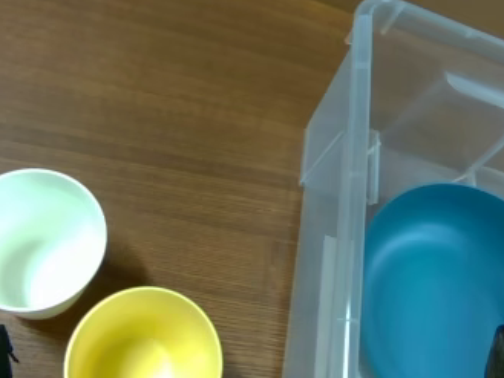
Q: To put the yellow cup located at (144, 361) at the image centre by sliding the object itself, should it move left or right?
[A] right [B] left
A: [A] right
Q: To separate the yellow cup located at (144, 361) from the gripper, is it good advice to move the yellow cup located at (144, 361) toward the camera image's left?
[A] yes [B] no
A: [A] yes
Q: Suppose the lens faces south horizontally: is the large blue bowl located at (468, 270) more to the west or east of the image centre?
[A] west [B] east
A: [A] west
